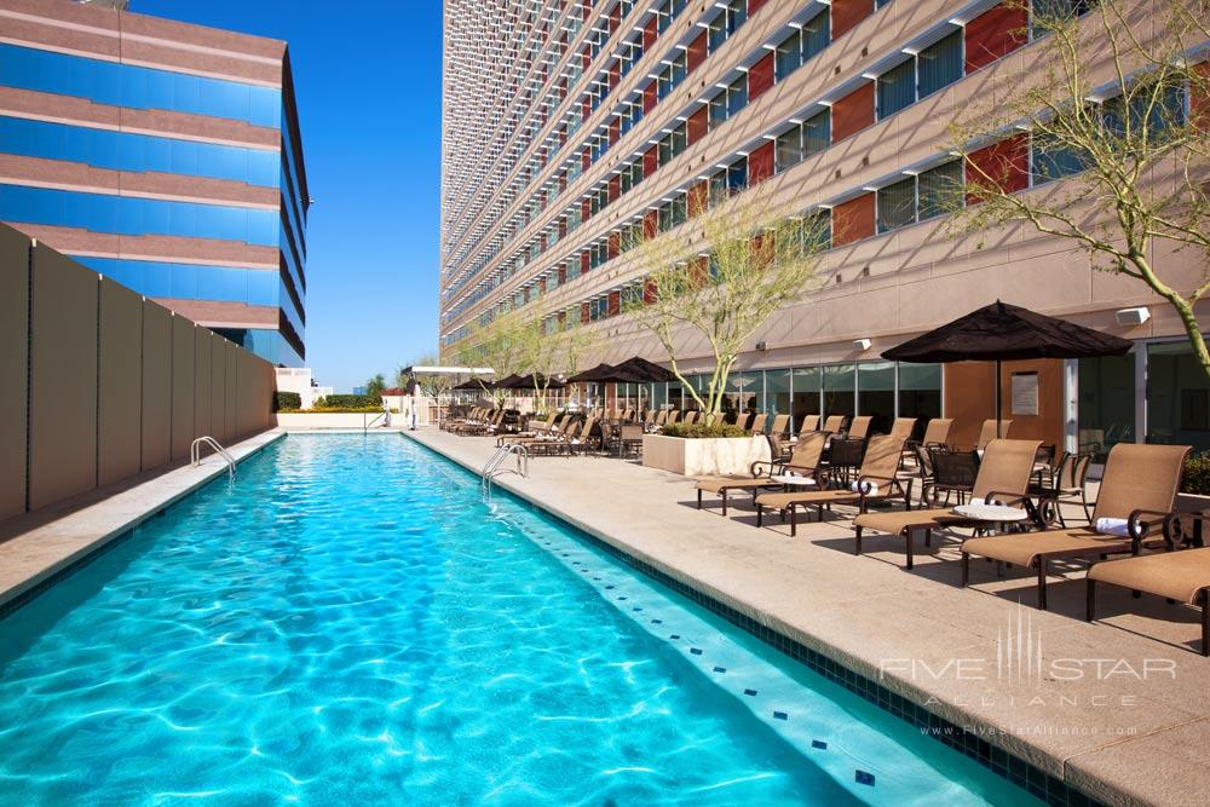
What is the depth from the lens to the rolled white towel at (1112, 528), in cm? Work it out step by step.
Opposite edges: (1094, 524), (1128, 527)
Physical span across the line of sight ≈ 27.7 cm
Span in the image = √((1128 − 1094)² + (527 − 524)²) = 34 px
Focal length ≈ 720 px
Distance = focal length × physical span / span in the image = 720 × 27.7 / 34 = 586.6 cm
